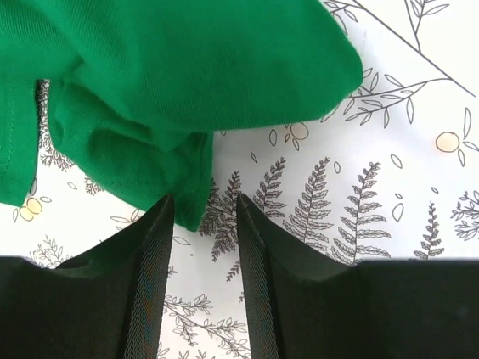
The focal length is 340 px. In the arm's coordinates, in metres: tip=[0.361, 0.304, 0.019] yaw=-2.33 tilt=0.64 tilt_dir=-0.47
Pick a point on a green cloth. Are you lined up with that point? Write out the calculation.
Green cloth: at (165, 49)
Spot straight below the gripper: (205, 199)
Error right in the image ≈ 0.000 m
Error up in the image ≈ 0.062 m
Image right, in the arm's axes = (cos(yaw), sin(yaw)) = (cos(-2.33), sin(-2.33)) = (-0.688, -0.725)
Image up, in the arm's axes = (-sin(yaw), cos(yaw)) = (0.725, -0.688)
Move = error right × image right + error up × image up = 0.000 × (-0.688, -0.725) + 0.062 × (0.725, -0.688) = (0.045, -0.043) m
Target = tip + move = (0.361, 0.304) + (0.045, -0.043) = (0.406, 0.261) m
Length of the move = √(0.045² + (-0.043)²) = 0.062 m
Lined up (within 0.02 m)? 0.062 ≥ 0.02, so no
